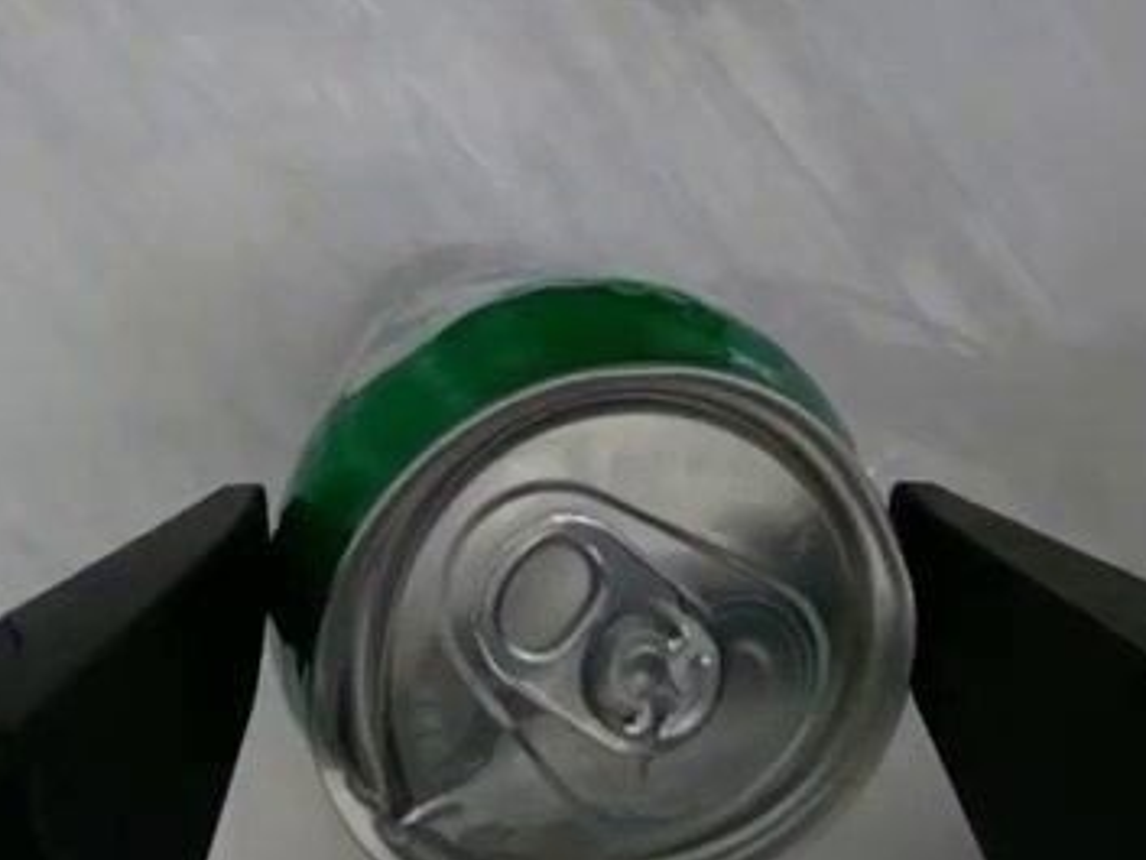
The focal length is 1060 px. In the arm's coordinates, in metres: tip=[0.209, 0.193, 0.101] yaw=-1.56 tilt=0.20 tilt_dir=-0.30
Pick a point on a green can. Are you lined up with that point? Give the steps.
Green can: pixel (585, 627)
Spot straight below the gripper: (595, 542)
Offset right in the picture ≈ -0.003 m
Offset up in the picture ≈ -0.004 m
Picture right, in the arm's axes = (cos(yaw), sin(yaw)) = (cos(-1.56), sin(-1.56)) = (0.011, -1.000)
Picture up, in the arm's axes = (-sin(yaw), cos(yaw)) = (1.000, 0.011)
Move = offset right * picture right + offset up * picture up = -0.003 * (0.011, -1.000) + (-0.004) * (1.000, 0.011) = (-0.004, 0.003) m
Target = tip + move = (0.209, 0.193) + (-0.004, 0.003) = (0.205, 0.196) m
Distance to move = sqrt((-0.004)^2 + 0.003^2) = 0.005 m
Lined up (within 0.02 m)? 0.005 < 0.02, so yes
